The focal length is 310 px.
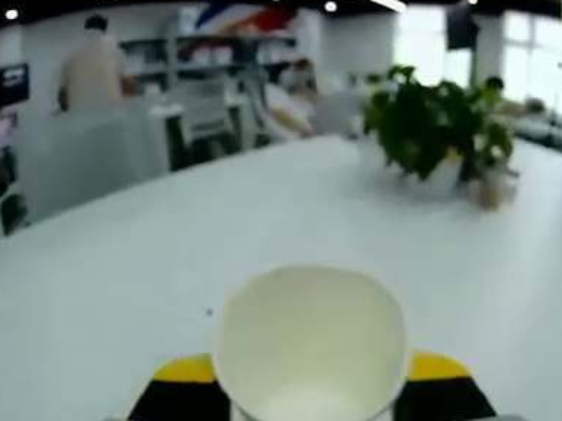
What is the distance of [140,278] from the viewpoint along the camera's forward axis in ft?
1.482

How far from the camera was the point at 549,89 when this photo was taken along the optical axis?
329.5 centimetres

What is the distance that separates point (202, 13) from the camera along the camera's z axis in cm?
446.1

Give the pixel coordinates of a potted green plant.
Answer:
(439, 124)

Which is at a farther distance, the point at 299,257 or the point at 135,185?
the point at 135,185

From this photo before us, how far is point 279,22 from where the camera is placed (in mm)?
5349

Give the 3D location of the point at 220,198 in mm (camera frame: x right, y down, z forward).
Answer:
(-144, -29, 722)

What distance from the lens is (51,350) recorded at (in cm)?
29.9

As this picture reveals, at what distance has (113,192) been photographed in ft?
2.660

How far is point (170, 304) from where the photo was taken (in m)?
0.397

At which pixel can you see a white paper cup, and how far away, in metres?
(310, 352), 0.127 metres

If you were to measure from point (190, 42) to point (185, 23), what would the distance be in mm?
369

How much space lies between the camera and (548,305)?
32.0cm

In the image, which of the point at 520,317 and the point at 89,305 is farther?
the point at 89,305

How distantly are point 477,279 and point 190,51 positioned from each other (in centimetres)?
530.2

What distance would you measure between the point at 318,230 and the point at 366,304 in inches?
18.00

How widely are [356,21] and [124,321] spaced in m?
6.852

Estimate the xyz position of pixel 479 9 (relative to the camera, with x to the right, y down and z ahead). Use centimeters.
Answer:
(338.9, -360.8, 372.4)

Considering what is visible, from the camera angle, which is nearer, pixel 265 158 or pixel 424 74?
pixel 265 158
